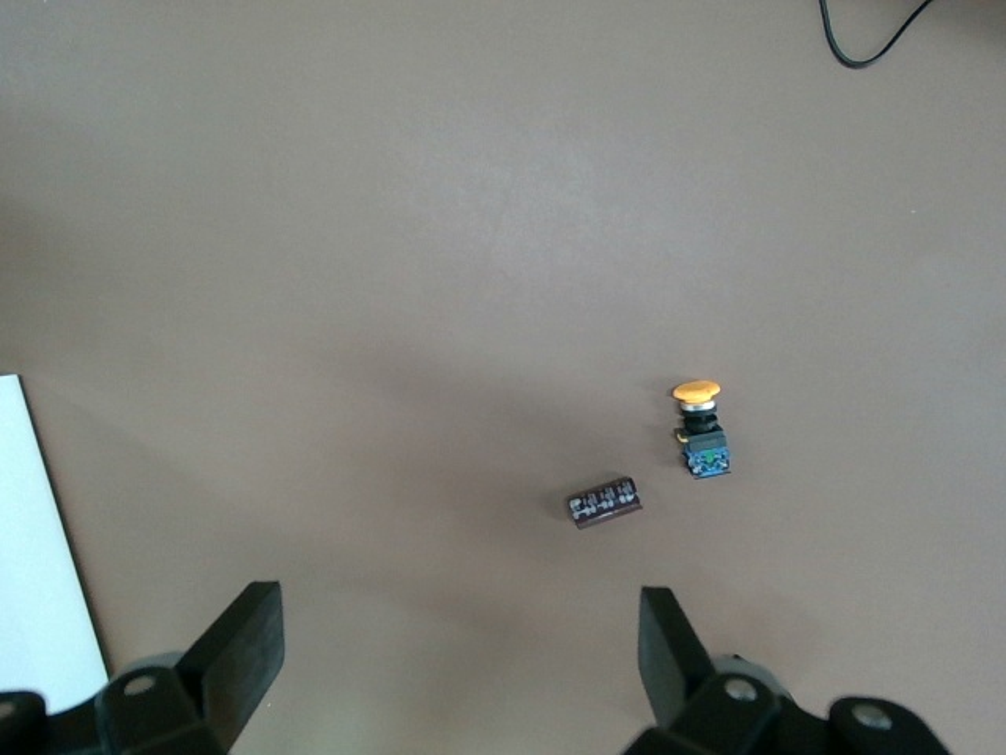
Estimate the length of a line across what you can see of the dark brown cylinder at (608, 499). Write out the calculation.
Actual size ≈ 6.2 cm
Endpoints: (569, 513), (636, 491)
Size in the image = √((636 - 569)² + (513 - 491)²) = 71 px
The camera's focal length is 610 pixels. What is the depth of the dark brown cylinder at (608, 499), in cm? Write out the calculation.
Distance = focal length · actual size / size in the image = 610 · 6.2 / 71 = 53.3 cm
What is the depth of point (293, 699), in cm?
61.4
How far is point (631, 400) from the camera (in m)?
0.55
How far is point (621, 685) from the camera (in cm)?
59.1
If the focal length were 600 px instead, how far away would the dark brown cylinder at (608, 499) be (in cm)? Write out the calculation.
Distance = focal length · actual size / size in the image = 600 · 6.2 / 71 = 52.4 cm
